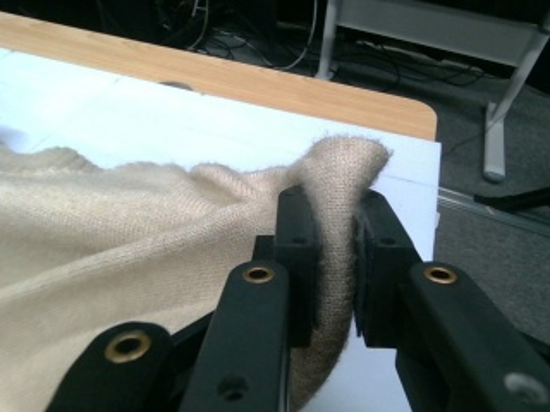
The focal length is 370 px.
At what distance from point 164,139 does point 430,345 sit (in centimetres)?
26.0

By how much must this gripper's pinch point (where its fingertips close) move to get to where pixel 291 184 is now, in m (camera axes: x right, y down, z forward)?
(-0.010, -0.013, 0.010)

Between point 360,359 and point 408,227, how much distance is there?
3.56 inches

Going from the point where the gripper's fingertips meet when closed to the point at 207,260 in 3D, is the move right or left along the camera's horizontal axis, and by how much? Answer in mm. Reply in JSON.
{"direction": "left", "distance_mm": 38}

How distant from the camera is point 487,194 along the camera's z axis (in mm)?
1204

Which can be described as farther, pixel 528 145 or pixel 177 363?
pixel 528 145

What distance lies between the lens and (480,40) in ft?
4.38

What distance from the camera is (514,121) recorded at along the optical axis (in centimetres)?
150.4

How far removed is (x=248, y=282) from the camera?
0.229 ft

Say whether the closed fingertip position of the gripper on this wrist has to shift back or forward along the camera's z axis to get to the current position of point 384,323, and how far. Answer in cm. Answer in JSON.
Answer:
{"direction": "back", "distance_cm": 3.3}

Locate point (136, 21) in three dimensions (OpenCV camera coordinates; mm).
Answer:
(-553, -744, 1532)

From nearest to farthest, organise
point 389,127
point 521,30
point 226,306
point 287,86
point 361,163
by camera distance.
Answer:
point 226,306 < point 361,163 < point 389,127 < point 287,86 < point 521,30

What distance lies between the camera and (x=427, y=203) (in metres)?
0.24

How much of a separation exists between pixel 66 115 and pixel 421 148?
278mm

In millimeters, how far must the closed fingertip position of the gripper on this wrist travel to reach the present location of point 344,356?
96

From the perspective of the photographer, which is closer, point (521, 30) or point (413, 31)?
point (521, 30)

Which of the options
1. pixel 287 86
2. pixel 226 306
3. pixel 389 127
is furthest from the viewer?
pixel 287 86

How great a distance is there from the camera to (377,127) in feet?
1.08

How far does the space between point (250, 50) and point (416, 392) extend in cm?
191.8

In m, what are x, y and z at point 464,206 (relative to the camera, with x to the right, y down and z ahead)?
(0.611, 0.003, 1.161)

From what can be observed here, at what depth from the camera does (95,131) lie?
0.29 m

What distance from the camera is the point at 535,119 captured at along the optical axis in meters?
1.52

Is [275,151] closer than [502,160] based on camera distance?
Yes

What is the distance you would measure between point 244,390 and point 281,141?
248 mm

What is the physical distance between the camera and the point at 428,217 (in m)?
0.23

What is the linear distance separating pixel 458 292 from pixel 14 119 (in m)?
0.34

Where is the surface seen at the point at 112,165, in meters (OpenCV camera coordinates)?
(-0.112, -0.028, 0.265)
